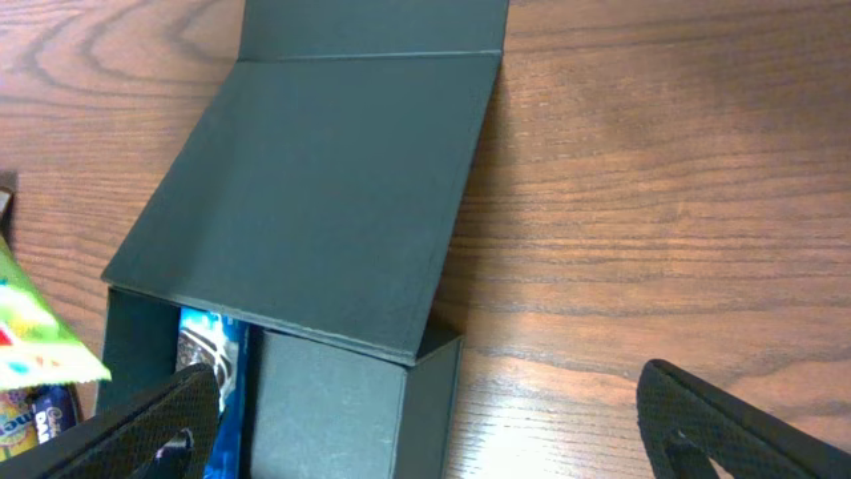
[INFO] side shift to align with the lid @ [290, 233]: left by 7.0 cm
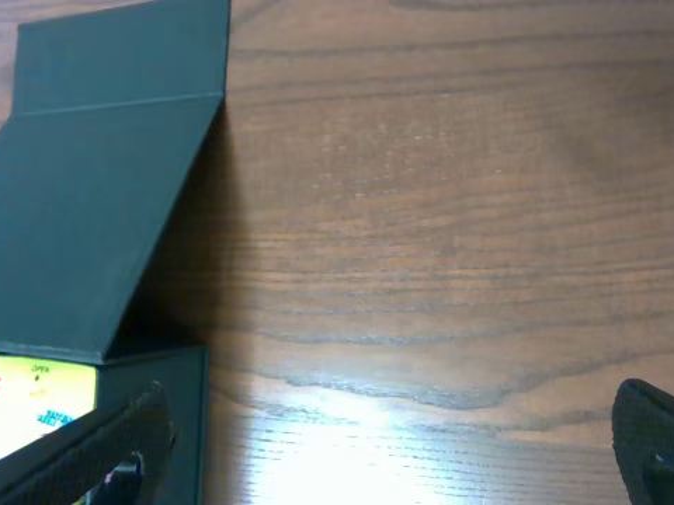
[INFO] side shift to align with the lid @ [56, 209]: left by 21.0 cm
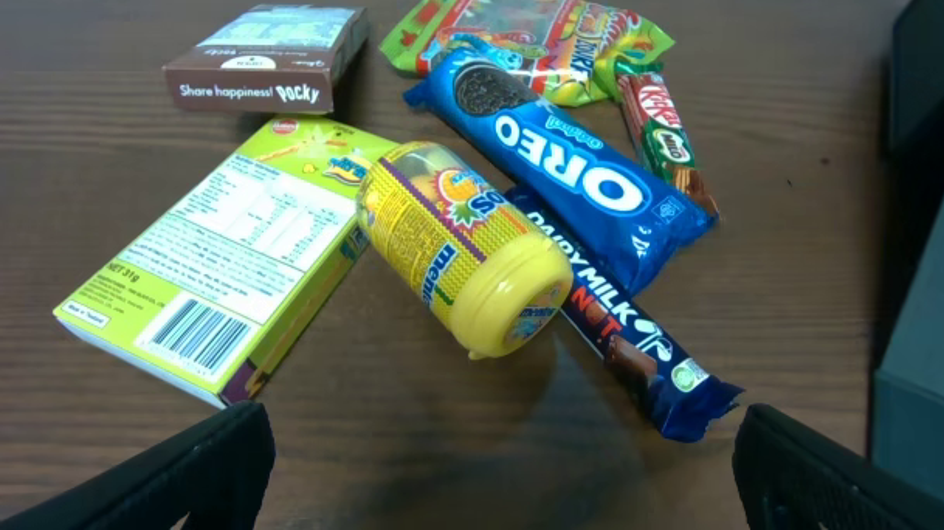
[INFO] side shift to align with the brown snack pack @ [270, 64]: left by 11.2 cm
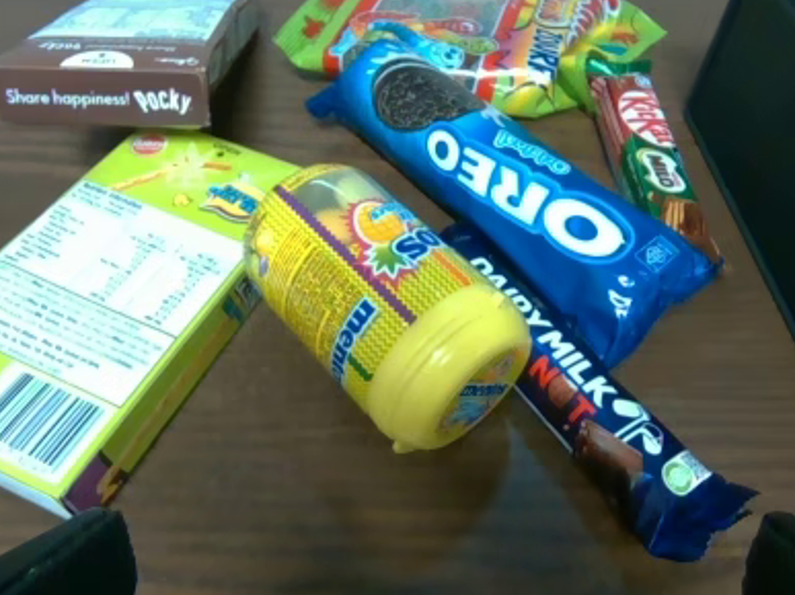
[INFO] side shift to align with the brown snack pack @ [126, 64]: left by 11.3 cm
